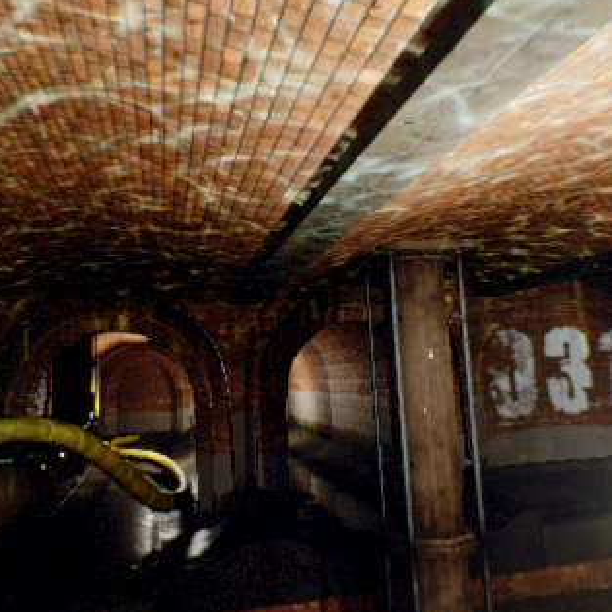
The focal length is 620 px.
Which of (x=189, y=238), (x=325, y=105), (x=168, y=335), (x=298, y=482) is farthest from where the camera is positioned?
(x=298, y=482)

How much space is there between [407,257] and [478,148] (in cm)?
446

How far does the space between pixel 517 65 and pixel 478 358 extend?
11285 millimetres

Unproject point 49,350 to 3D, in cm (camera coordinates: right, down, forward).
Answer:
(-495, 85, 1192)

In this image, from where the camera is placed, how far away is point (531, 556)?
1111 centimetres

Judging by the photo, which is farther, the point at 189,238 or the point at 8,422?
the point at 8,422

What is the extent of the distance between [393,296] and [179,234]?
3.29 meters

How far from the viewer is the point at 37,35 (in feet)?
10.5

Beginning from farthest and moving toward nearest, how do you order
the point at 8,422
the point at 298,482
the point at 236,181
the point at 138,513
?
1. the point at 298,482
2. the point at 138,513
3. the point at 8,422
4. the point at 236,181

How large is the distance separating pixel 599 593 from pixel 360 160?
10.5 meters

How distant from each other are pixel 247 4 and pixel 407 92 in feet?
2.94

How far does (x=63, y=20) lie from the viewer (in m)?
3.06

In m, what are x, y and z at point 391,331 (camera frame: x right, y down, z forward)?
(1.28, 0.37, 9.37)

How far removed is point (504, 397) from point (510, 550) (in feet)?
12.3

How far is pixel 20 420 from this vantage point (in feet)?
33.5

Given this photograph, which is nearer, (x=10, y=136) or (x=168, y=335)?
(x=10, y=136)

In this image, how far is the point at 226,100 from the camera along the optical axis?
3.76m

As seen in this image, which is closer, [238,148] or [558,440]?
[238,148]

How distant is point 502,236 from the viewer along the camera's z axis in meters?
8.93

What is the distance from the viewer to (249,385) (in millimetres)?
12419

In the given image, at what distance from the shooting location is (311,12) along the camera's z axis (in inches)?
110

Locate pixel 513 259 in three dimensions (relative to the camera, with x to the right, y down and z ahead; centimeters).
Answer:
(336, -77, 1012)

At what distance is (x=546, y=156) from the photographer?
5571 mm
